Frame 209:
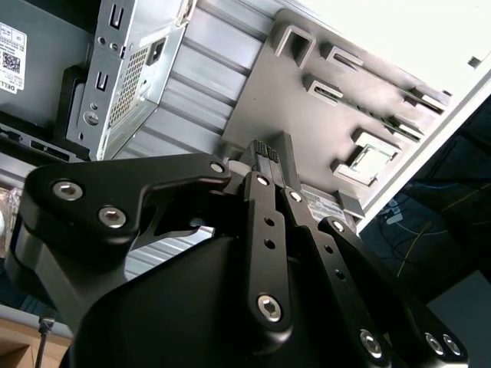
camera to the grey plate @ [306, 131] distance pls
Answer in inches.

around 14.4 in

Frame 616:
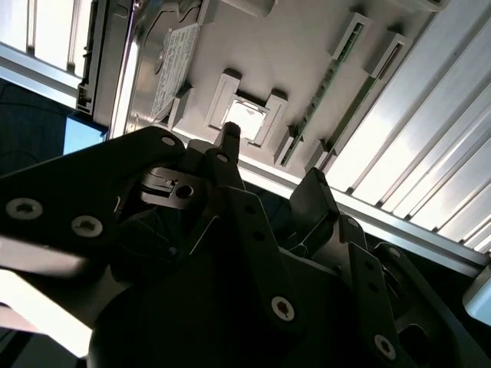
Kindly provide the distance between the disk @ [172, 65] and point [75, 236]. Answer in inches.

around 6.8 in

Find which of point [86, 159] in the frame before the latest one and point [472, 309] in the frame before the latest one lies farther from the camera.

point [472, 309] in the frame before the latest one

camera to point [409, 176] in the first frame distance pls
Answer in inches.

around 15.7 in

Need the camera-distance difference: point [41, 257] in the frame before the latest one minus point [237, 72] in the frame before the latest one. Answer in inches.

around -10.5 in

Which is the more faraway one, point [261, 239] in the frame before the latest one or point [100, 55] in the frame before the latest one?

point [100, 55] in the frame before the latest one

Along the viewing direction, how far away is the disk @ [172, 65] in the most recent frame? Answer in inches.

around 8.2 in

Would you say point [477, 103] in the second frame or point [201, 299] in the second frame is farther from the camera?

point [477, 103] in the second frame

